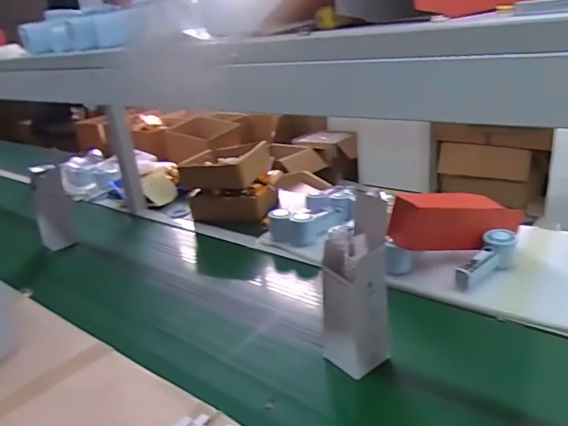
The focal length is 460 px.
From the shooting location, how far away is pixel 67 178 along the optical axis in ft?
5.243

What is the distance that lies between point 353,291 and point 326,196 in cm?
57.5

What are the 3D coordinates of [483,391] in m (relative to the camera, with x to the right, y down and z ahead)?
(0.458, 0.412, 1.067)

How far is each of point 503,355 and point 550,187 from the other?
0.482m

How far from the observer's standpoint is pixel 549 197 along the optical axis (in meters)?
1.250

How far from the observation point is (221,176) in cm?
124.9

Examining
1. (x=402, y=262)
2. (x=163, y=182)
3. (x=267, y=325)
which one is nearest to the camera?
(x=267, y=325)

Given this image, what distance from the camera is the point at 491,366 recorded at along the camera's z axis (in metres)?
1.053

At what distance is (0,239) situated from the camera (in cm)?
108.1

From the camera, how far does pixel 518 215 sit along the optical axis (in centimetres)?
88.2

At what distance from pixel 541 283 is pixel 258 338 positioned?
494 millimetres

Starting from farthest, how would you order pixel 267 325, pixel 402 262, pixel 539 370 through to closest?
1. pixel 539 370
2. pixel 402 262
3. pixel 267 325

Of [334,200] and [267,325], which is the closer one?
[267,325]

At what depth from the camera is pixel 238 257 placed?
123.6 centimetres

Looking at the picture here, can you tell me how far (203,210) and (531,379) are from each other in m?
0.854

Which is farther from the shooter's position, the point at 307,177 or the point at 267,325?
the point at 307,177

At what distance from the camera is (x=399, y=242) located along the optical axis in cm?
87.2

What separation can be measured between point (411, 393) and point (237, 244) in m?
0.700

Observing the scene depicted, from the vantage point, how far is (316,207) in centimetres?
113.0

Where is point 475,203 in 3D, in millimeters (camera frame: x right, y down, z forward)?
(364, -17, 880)

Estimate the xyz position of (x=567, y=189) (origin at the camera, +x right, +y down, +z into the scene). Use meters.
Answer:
(0.746, -0.061, 1.220)

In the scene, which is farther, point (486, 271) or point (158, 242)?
point (158, 242)

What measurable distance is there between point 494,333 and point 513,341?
0.128 feet
